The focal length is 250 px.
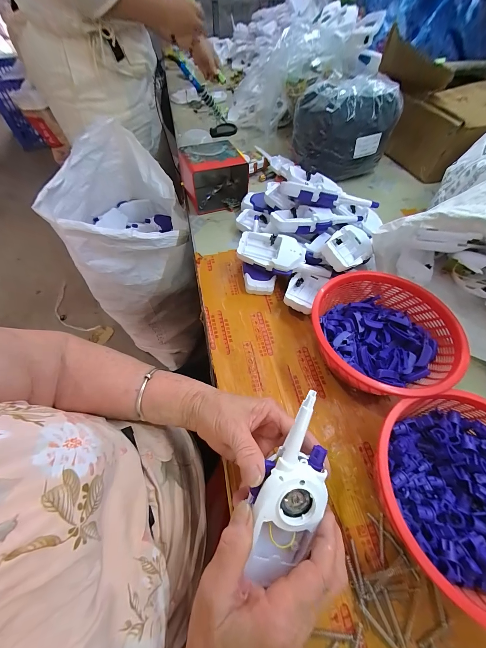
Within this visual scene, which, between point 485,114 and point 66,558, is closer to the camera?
point 66,558

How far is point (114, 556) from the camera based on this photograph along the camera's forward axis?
20.1cm

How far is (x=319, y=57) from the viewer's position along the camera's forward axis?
626 millimetres

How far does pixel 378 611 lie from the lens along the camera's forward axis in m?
0.24

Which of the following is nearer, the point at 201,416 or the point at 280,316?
the point at 201,416

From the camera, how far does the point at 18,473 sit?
0.526 feet

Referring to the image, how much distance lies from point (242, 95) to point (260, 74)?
0.10m

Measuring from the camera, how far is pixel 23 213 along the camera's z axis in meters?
1.31

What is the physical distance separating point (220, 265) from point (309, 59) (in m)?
0.58

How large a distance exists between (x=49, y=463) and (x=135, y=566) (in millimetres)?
121

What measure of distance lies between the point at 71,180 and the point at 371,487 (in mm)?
821

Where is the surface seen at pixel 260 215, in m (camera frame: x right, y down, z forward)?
(0.037, -0.226, 0.527)

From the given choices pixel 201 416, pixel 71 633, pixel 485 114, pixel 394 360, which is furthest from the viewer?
pixel 485 114

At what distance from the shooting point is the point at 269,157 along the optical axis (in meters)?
0.65

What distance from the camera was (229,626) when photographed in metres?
0.17

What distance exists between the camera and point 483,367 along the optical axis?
0.37 m

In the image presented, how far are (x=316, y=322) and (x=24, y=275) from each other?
1773mm

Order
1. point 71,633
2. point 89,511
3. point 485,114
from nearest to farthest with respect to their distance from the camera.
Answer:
point 71,633, point 89,511, point 485,114

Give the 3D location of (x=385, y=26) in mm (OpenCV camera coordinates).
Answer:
(376, -786, 670)

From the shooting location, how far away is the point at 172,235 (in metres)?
0.56

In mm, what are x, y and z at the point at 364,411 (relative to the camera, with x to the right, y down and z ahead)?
(163, 117, 338)

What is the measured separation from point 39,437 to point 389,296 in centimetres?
43.9

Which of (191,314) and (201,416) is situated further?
(191,314)
